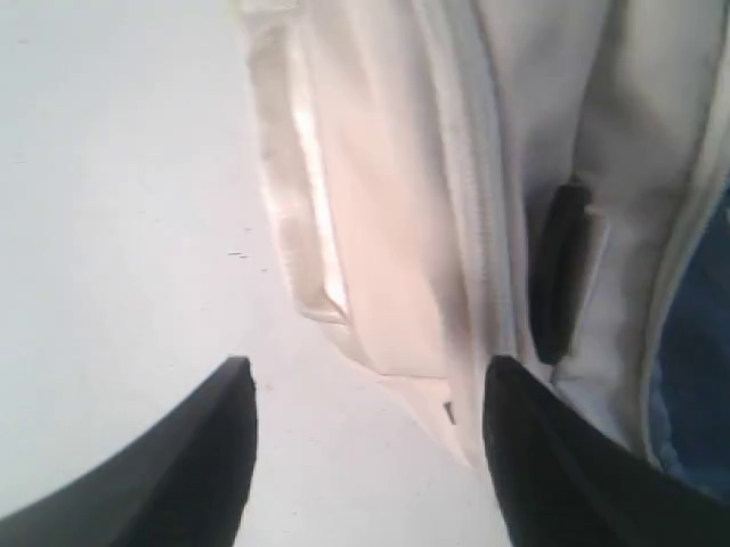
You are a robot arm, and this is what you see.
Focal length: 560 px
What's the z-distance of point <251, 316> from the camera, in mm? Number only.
327

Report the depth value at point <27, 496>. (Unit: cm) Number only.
33.5

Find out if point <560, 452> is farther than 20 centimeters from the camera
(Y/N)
N

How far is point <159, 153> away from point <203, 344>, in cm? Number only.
11.2

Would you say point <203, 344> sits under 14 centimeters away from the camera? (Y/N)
N

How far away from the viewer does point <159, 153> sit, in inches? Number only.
12.3

